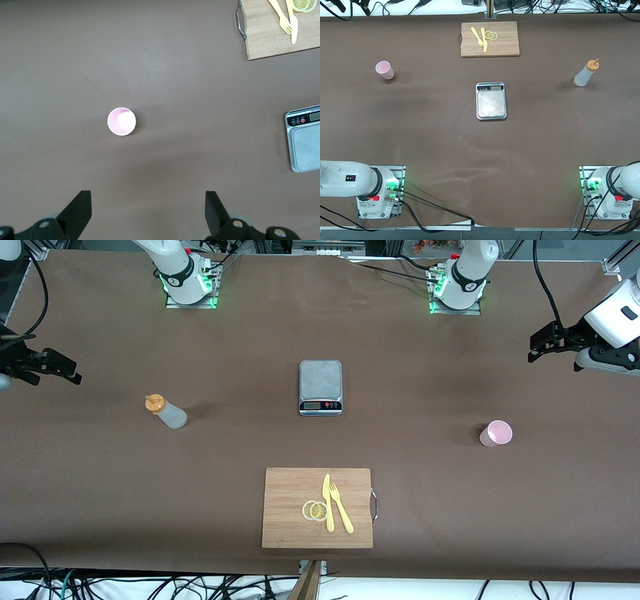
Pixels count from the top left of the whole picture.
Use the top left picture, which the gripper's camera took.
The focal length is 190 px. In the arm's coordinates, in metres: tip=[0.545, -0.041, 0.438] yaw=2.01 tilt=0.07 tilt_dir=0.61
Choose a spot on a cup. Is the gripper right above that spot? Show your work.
Cup: pixel (121, 121)
Going straight down, the gripper lands at: (156, 120)
Offset right in the picture: about -0.107 m
Offset up in the picture: about 0.000 m
Picture right, in the arm's axes = (cos(yaw), sin(yaw)) = (cos(2.01), sin(2.01)) = (-0.425, 0.905)
Picture up, in the arm's axes = (-sin(yaw), cos(yaw)) = (-0.905, -0.425)
Move = offset right * picture right + offset up * picture up = -0.107 * (-0.425, 0.905) + 0.000 * (-0.905, -0.425) = (0.045, -0.097) m
Target = tip + move = (0.545, -0.041) + (0.045, -0.097) = (0.590, -0.138) m
Length of the move = sqrt(0.045^2 + (-0.097)^2) = 0.107 m
Lined up (within 0.02 m)? 0.107 >= 0.02, so no
